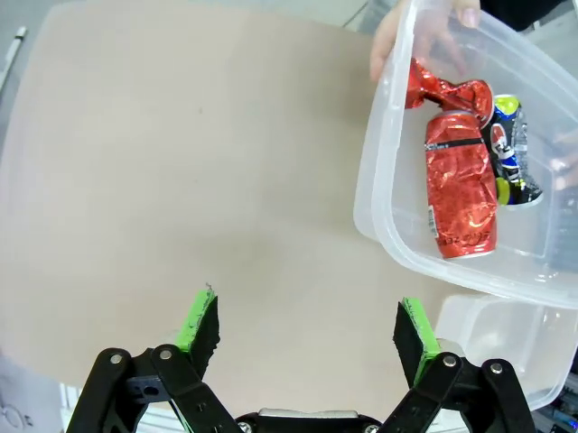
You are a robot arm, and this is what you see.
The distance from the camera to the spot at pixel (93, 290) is 33.1 cm.
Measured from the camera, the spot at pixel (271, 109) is 37.8 cm away.
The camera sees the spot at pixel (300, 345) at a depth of 38.2 cm.
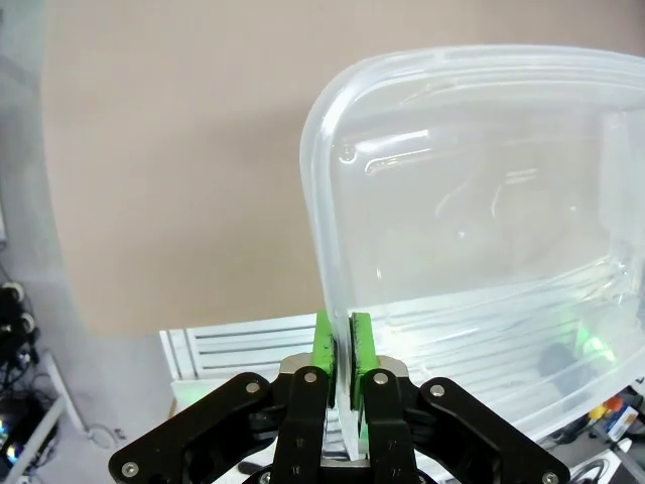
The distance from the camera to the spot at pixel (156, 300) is 37.8 cm.
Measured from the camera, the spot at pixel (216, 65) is 34.0 cm away.
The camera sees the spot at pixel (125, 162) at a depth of 33.8 cm.
